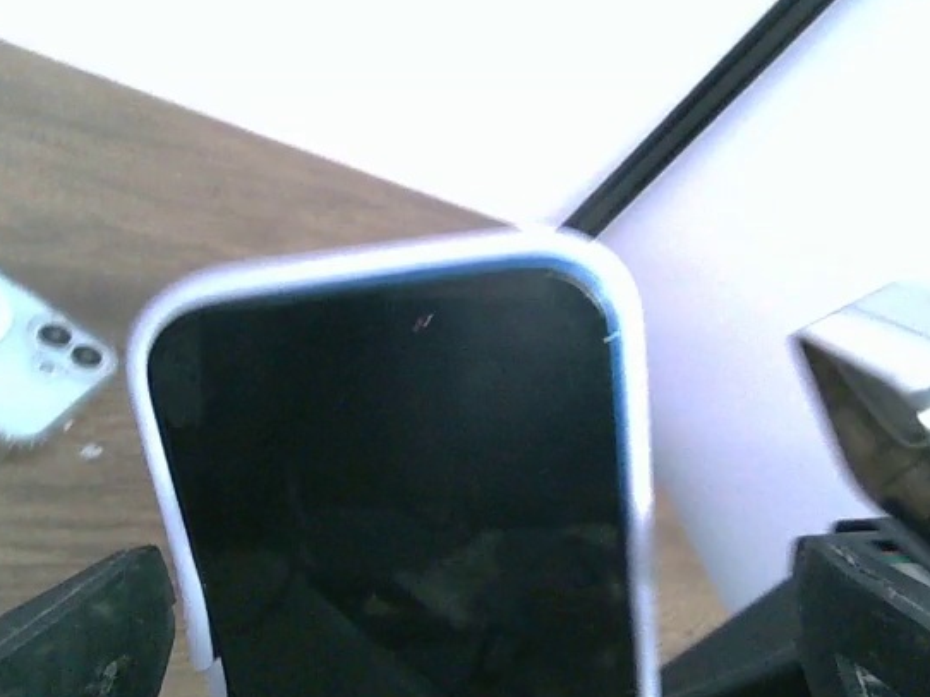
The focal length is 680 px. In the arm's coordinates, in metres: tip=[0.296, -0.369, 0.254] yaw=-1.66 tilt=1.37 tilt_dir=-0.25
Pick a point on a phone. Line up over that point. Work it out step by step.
Phone: pixel (395, 435)
Where the gripper would land: (365, 666)
Error right in the image ≈ -0.018 m (as if seen from straight overhead; perspective puts the point's pixel right of the landing spot)
Error up in the image ≈ 0.018 m
Image right, in the arm's axes = (cos(yaw), sin(yaw)) = (cos(-1.66), sin(-1.66)) = (-0.089, -0.996)
Image up, in the arm's axes = (-sin(yaw), cos(yaw)) = (0.996, -0.089)
Move = error right × image right + error up × image up = -0.018 × (-0.089, -0.996) + 0.018 × (0.996, -0.089) = (0.020, 0.016) m
Goal = tip + move = (0.296, -0.369) + (0.020, 0.016) = (0.316, -0.353) m
Length of the move = √(0.020² + 0.016²) = 0.026 m
Lined up before the move (within 0.02 m)? 0.026 ≥ 0.02, so no
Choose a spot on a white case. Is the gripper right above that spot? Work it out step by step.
White case: pixel (575, 254)
Where the gripper would land: (365, 666)
Error right in the image ≈ -0.013 m (as if seen from straight overhead; perspective puts the point's pixel right of the landing spot)
Error up in the image ≈ 0.027 m
Image right, in the arm's axes = (cos(yaw), sin(yaw)) = (cos(-1.66), sin(-1.66)) = (-0.089, -0.996)
Image up, in the arm's axes = (-sin(yaw), cos(yaw)) = (0.996, -0.089)
Move = error right × image right + error up × image up = -0.013 × (-0.089, -0.996) + 0.027 × (0.996, -0.089) = (0.028, 0.011) m
Goal = tip + move = (0.296, -0.369) + (0.028, 0.011) = (0.324, -0.358) m
Length of the move = √(0.028² + 0.011²) = 0.030 m
Lined up (within 0.02 m)? 0.030 ≥ 0.02, so no
